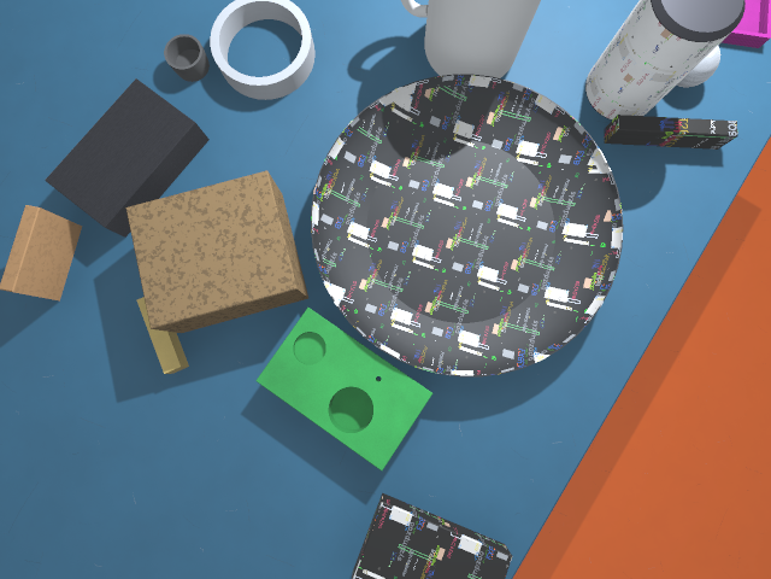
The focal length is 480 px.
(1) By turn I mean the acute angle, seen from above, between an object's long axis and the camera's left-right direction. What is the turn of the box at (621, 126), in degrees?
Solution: 3 degrees
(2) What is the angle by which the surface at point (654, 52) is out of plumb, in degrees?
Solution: 0 degrees
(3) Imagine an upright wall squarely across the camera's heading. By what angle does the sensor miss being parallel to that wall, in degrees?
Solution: 82 degrees
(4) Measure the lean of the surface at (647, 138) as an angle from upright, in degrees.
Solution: 0 degrees
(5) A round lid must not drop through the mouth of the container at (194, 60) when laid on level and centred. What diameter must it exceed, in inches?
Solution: 1.2 in
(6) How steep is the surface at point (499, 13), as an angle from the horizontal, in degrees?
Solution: 89 degrees
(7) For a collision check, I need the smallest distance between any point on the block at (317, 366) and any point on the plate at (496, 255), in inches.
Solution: 0.3 in
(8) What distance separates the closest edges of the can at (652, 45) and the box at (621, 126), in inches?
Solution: 0.2 in
